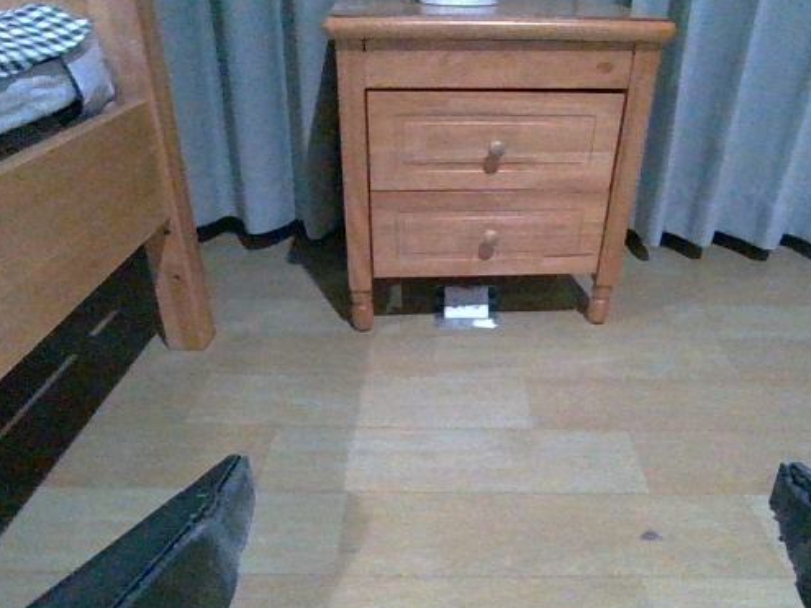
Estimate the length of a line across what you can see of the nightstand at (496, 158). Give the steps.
Physical size ~ 44.8 cm
Endpoints: (342, 164), (640, 154)
Size in the image = sqrt((640 - 342)**2 + (164 - 154)**2) = 298 px
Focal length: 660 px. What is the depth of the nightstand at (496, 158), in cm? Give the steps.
Depth = focal length * physical size / size in the image = 660 * 44.8 / 298 = 99.2 cm
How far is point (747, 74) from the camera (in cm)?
118.3
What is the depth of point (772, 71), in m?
1.183
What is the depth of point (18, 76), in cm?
67.0
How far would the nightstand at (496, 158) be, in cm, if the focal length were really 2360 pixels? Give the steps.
Depth = focal length * physical size / size in the image = 2360 * 44.8 / 298 = 354.8 cm
